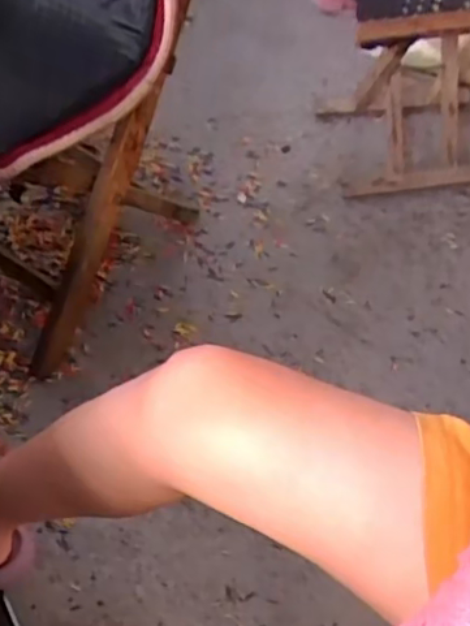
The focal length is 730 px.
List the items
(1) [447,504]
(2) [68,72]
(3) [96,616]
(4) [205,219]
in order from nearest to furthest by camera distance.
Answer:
(1) [447,504], (3) [96,616], (2) [68,72], (4) [205,219]

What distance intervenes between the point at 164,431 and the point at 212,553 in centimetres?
48.1

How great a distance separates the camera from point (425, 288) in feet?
3.986

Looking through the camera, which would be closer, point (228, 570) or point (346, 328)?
point (228, 570)

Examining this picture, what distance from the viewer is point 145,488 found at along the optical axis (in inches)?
22.15

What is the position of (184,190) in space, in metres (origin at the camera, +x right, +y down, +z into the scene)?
(-0.089, -0.208, 1.341)

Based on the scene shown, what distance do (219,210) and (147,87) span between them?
1.265 feet

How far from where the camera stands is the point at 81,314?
1152 mm

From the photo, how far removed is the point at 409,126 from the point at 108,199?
623 millimetres

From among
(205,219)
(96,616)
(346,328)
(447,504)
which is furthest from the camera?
(205,219)

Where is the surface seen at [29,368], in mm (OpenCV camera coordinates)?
(-315, 89, 1121)

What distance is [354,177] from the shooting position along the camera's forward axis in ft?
4.399

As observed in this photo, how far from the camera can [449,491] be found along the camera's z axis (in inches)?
17.90

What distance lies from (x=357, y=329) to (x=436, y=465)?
2.288 feet

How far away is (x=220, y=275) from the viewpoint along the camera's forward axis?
1230 mm

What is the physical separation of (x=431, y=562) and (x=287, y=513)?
0.106 meters

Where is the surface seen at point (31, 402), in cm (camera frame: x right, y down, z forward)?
(-30.4, 13.7, 108.5)

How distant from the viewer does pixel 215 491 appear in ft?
1.679

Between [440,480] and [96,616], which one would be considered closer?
[440,480]

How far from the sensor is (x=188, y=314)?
118.9 centimetres

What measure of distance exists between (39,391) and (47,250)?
282 millimetres

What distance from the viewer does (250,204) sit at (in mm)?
1327

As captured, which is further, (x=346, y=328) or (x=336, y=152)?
(x=336, y=152)
